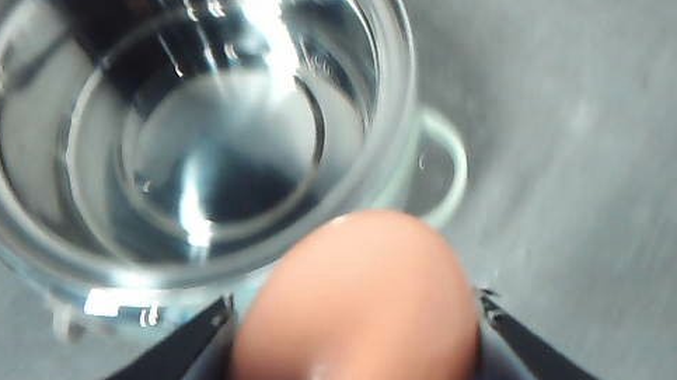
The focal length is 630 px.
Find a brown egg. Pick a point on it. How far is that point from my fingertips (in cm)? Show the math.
Where the fingertips would meet: pixel (351, 309), depth ≈ 13.4 cm
Brown egg: pixel (355, 354), depth ≈ 9.8 cm
Forward = object depth - fingertip depth = 9.8 - 13.4 = -3.6 cm
Right of the fingertips ≈ 0.1 cm
Down from the fingertips ≈ 0.0 cm
Straight-line distance = √(forward² + right² + down²) = √((-3.6)² + 0.1² + 0.0²) = 3.6 cm
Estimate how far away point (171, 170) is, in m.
0.421
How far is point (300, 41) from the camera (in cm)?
40.6
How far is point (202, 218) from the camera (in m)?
0.405
